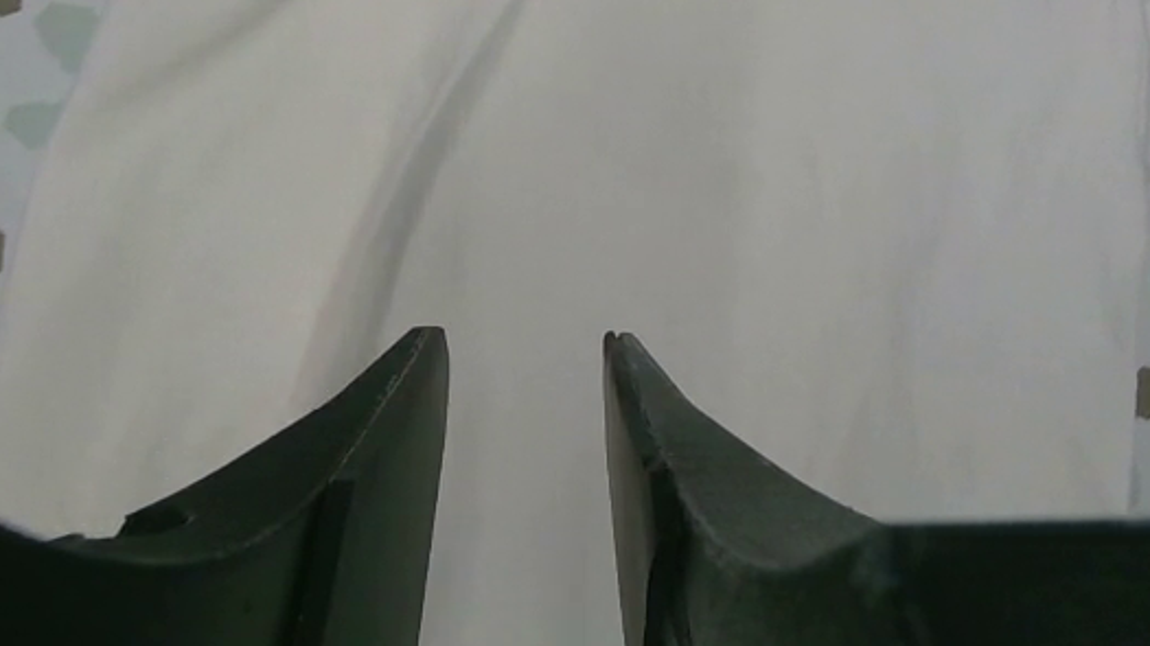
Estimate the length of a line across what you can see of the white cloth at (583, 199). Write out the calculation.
Physical span ≈ 35.5 cm
Edge pixels: (36, 199), (1142, 199)
Span in the image = 1142 - 36 = 1106 px
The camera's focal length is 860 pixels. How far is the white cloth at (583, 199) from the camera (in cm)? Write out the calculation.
Depth = focal length · physical span / span in the image = 860 · 35.5 / 1106 = 27.6 cm
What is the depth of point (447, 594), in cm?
24.1
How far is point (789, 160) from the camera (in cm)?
27.7
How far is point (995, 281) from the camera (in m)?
0.279
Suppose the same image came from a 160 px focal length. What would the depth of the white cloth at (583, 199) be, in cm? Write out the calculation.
Depth = focal length · physical span / span in the image = 160 · 35.5 / 1106 = 5.1 cm
